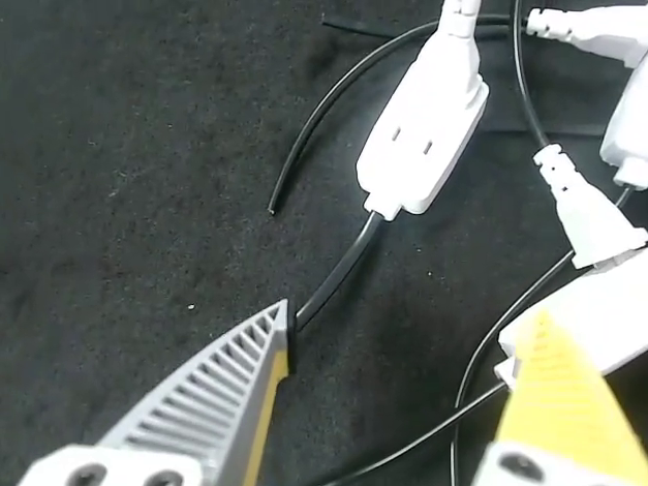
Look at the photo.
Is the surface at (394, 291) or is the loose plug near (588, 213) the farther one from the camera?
The surface at (394, 291)

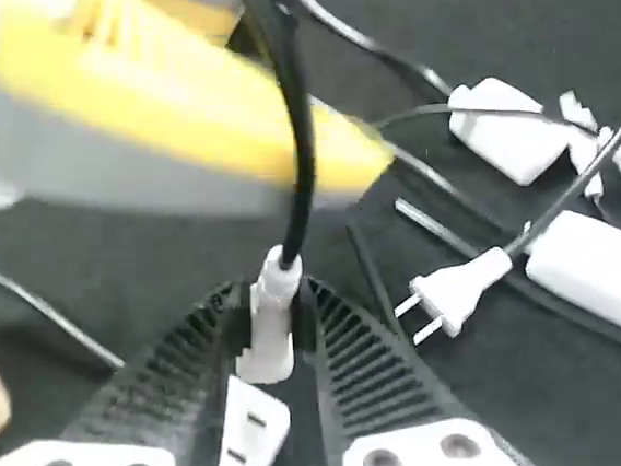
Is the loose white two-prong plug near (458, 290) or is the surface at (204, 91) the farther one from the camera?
The loose white two-prong plug near (458, 290)

